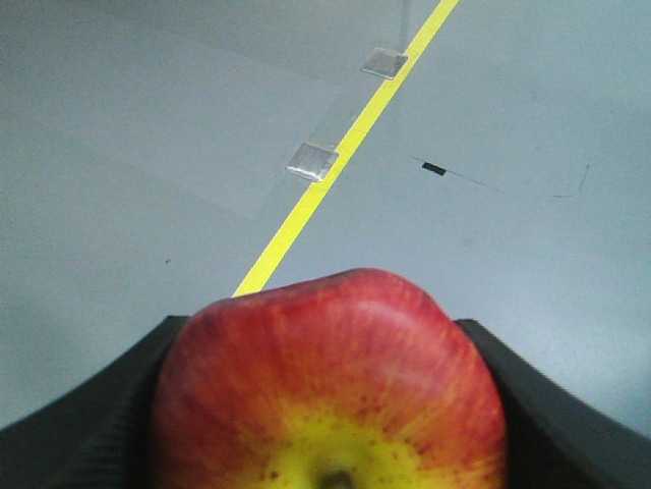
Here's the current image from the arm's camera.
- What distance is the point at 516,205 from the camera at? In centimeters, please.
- 128.3 centimeters.
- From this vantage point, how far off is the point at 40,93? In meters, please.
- 1.749 meters.
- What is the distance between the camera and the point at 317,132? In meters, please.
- 1.501 meters.
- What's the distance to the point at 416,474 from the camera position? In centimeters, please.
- 8.6 centimeters.
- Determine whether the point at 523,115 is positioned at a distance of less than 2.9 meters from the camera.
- Yes.
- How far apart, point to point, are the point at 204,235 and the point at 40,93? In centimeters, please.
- 91.0 centimeters.
